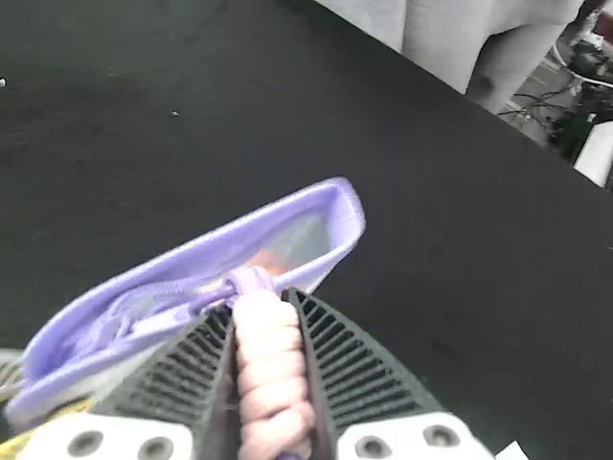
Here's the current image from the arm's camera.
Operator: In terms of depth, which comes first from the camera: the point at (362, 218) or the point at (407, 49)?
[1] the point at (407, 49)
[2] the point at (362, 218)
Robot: 2
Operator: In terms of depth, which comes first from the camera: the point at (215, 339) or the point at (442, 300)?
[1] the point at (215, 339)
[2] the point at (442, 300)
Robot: 1
